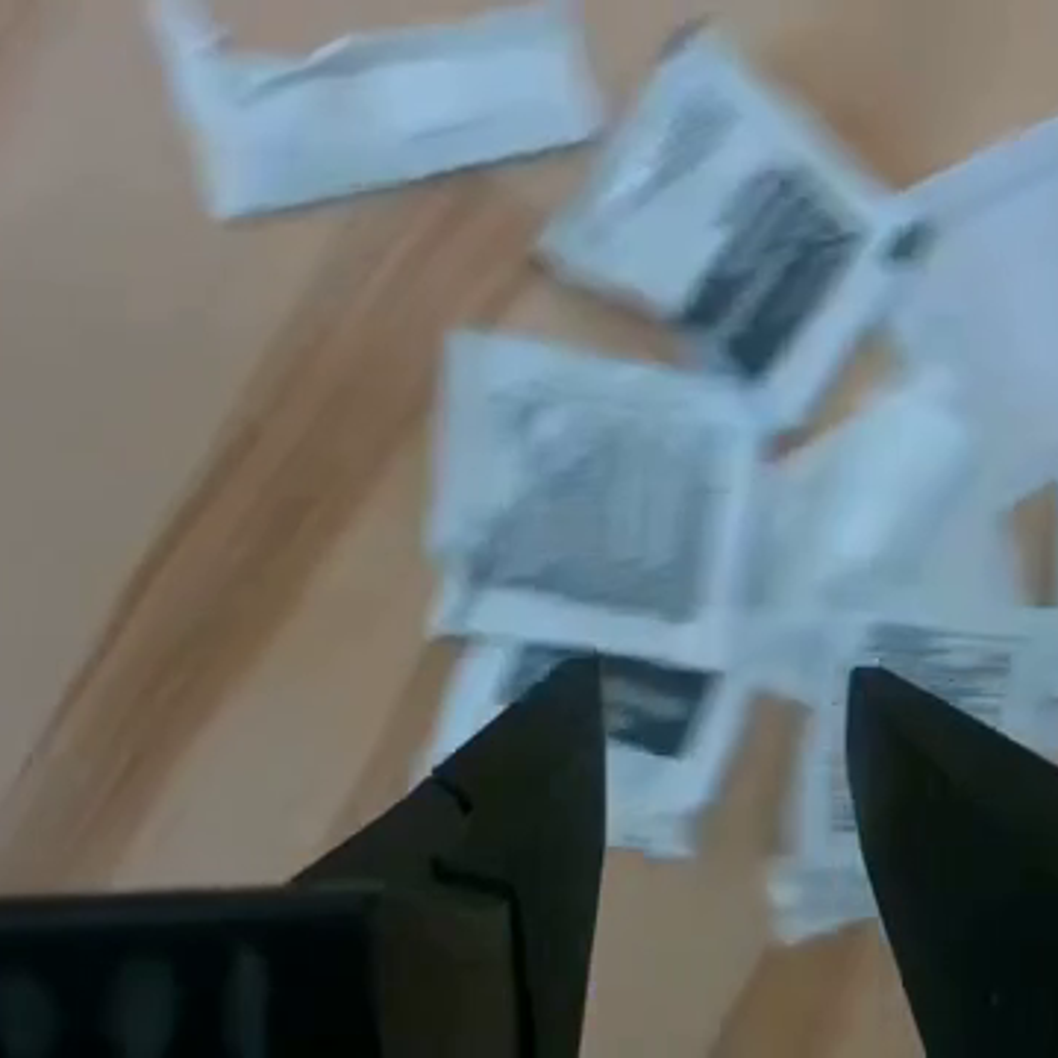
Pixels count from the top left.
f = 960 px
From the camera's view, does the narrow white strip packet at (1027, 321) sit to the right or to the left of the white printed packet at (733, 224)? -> Right
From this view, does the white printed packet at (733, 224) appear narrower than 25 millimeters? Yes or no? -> No
